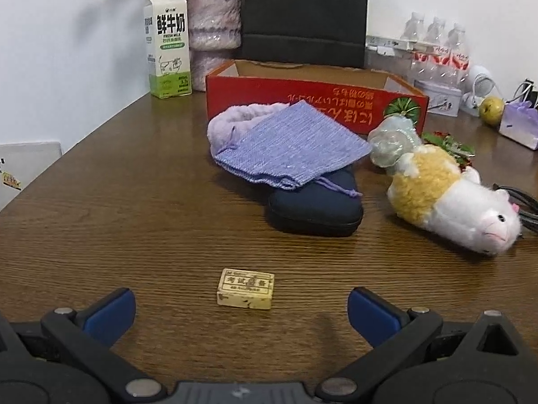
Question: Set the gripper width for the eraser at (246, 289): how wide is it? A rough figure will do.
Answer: about 3cm

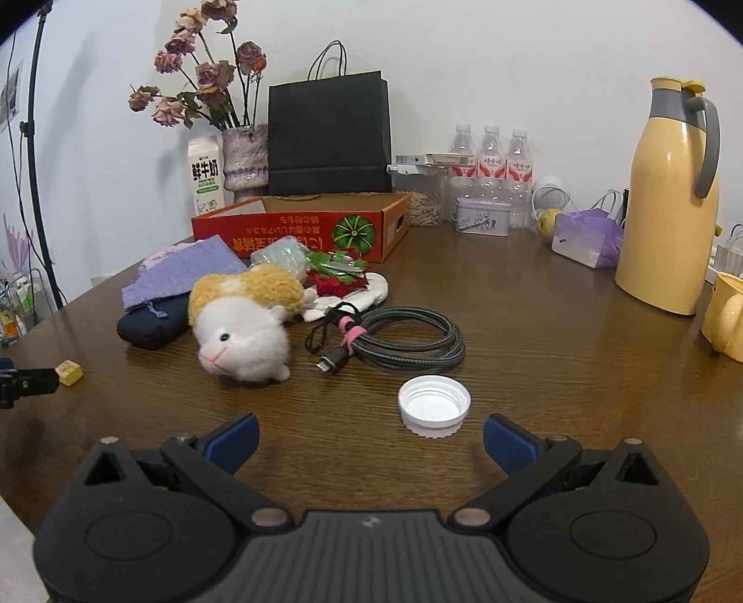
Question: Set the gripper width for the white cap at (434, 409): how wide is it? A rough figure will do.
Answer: about 4cm

